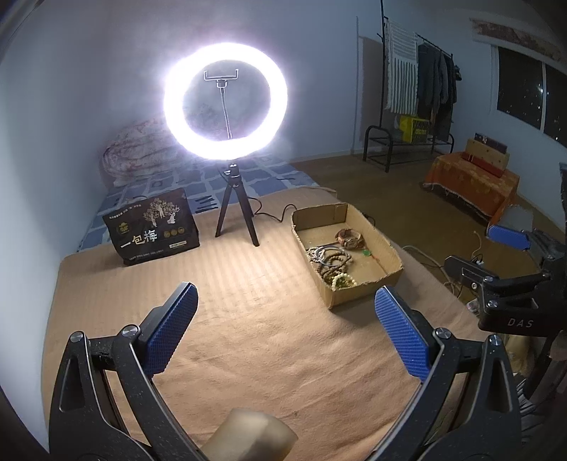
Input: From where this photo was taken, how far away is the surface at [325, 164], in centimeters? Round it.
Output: 199 cm
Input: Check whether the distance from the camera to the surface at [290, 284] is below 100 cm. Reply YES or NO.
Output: YES
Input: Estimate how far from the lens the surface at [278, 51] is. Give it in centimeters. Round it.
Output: 140 cm
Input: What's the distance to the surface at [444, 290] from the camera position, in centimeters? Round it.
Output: 39 cm
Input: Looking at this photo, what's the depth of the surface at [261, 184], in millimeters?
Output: 875 mm
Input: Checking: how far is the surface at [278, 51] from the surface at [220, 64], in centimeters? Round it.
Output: 154 cm
